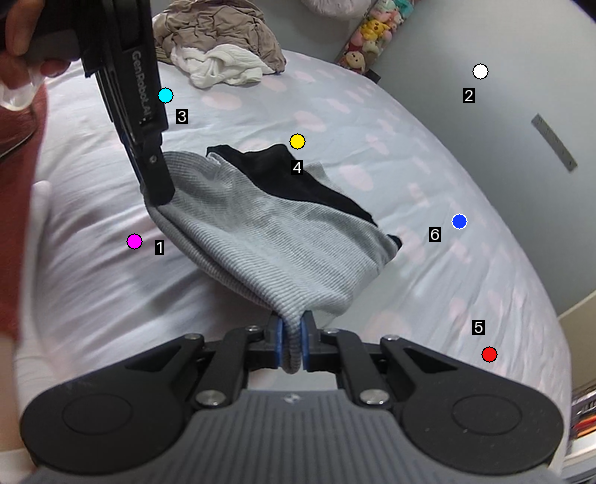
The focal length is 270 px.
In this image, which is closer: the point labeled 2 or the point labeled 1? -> the point labeled 1
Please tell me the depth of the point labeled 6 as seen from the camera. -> 599 millimetres
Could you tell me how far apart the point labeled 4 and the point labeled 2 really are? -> 1861 millimetres
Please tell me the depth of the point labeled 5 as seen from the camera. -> 374 millimetres
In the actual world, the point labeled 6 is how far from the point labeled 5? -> 345 millimetres
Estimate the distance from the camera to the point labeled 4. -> 438 millimetres
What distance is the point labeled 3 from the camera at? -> 362 millimetres
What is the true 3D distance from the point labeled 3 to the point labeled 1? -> 281 millimetres
